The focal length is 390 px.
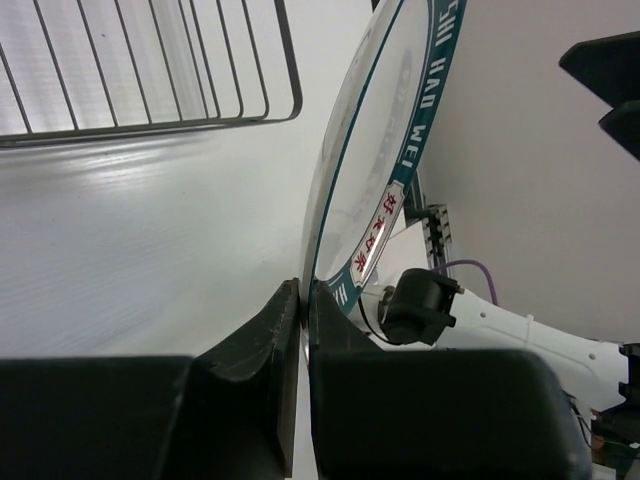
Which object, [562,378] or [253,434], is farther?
[562,378]

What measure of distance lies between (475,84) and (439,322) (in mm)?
581

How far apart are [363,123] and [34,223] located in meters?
0.26

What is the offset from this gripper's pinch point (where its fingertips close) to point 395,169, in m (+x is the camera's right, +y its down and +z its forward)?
(0.044, -0.055, 0.053)

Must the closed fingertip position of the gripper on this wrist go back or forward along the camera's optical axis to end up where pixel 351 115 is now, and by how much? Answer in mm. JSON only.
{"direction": "back", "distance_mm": 32}

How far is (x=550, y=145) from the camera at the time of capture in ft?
2.51

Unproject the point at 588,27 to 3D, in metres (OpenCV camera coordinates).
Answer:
(0.464, -0.374, 0.680)

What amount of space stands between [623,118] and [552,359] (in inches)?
13.54

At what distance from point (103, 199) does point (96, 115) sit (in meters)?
0.07

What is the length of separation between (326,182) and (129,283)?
0.912 feet

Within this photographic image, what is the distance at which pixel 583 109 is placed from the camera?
28.40 inches

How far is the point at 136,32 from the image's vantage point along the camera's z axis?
33.8 centimetres

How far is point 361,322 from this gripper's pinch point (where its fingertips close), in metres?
0.39

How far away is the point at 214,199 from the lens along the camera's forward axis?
40.6cm

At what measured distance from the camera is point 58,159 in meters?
0.29

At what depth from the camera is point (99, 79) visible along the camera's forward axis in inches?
12.41

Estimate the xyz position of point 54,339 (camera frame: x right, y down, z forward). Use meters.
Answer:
(-0.202, 0.074, 0.290)

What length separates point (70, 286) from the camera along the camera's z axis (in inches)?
11.77

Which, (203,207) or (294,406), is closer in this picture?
(294,406)

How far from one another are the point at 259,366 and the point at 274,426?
1.3 cm

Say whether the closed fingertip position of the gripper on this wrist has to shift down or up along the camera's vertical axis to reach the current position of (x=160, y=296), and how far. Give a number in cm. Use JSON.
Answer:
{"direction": "down", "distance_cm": 3.3}

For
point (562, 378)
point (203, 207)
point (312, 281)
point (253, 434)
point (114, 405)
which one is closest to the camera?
point (114, 405)

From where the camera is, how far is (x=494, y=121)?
2.653ft

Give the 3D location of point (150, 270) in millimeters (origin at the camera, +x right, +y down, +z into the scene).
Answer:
(-155, 27, 349)

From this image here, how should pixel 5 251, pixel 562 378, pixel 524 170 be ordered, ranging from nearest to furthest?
pixel 5 251
pixel 562 378
pixel 524 170

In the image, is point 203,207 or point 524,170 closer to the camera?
point 203,207

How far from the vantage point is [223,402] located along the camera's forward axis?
0.05 m
